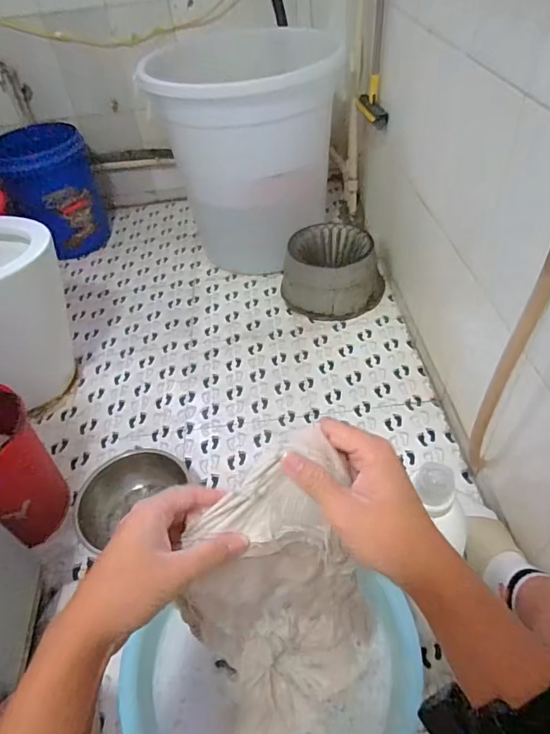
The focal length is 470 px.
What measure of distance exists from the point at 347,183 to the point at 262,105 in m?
0.43

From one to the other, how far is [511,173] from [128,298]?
1156mm

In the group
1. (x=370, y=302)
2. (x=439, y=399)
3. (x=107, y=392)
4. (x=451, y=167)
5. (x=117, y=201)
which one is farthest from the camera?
(x=117, y=201)

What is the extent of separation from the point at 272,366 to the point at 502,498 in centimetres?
61.8

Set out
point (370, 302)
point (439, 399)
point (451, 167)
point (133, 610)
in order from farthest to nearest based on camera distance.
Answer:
1. point (370, 302)
2. point (439, 399)
3. point (451, 167)
4. point (133, 610)

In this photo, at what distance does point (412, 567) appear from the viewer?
30.6 centimetres

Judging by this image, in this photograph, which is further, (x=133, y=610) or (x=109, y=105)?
(x=109, y=105)

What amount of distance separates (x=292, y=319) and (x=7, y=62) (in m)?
1.23

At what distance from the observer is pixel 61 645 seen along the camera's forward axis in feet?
0.97

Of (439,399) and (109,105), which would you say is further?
(109,105)

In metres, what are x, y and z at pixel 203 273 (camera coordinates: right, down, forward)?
(-0.240, -0.312, 1.559)

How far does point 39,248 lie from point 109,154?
35.29 inches

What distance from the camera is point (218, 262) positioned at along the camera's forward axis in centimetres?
154.9

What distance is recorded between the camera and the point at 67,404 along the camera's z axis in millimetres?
1210

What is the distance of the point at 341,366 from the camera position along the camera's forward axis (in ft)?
3.98

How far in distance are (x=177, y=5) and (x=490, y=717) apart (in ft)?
5.91

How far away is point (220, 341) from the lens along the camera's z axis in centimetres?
132.4

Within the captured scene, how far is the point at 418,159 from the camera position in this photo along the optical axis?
1.08 meters

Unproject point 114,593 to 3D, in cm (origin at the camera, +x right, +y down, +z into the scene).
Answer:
(-11.1, 15.6, 32.1)

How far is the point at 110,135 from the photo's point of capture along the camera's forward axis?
5.548ft

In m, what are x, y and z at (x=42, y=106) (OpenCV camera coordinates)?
(-0.792, -0.887, 1.591)

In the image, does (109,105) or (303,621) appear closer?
(303,621)

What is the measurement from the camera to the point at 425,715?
0.33 m
